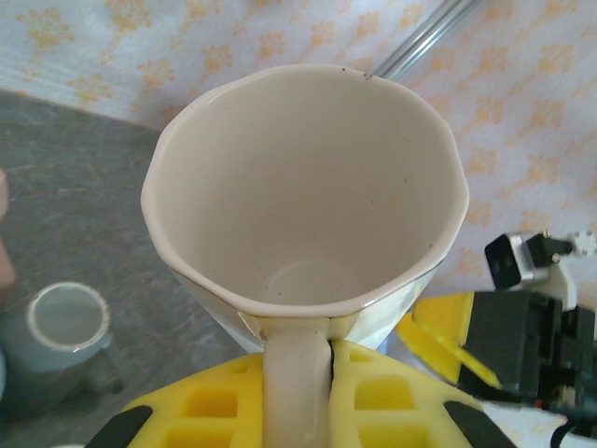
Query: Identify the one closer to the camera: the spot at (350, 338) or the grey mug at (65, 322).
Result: The spot at (350, 338) is closer.
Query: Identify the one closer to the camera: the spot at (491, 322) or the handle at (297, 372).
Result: The handle at (297, 372) is closer.
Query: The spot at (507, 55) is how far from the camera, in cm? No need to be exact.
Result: 65 centimetres or so.
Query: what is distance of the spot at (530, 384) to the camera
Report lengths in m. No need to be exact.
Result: Roughly 0.21 metres.
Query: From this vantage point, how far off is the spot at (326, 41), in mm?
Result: It's about 648 millimetres away.
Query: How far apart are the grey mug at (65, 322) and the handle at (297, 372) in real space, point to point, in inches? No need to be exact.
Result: roughly 10 inches
